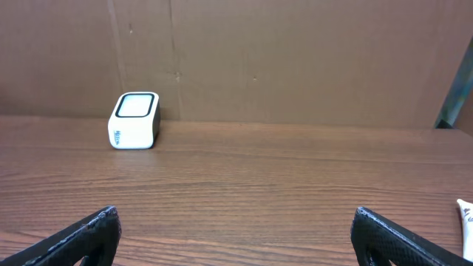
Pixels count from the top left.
(1) distance from camera to the white barcode scanner? Answer in m. Just the number.
Solution: 0.49
(2) Which way, and how far, should the hand shift sideways to be centered on the white barcode scanner? Answer in m. Just the number. Count right as positive.
Solution: -0.20
(3) How far ahead, along the approach direction, is the white Pantene tube from the gripper fingers? Answer in m. Just the number.
Solution: 0.20
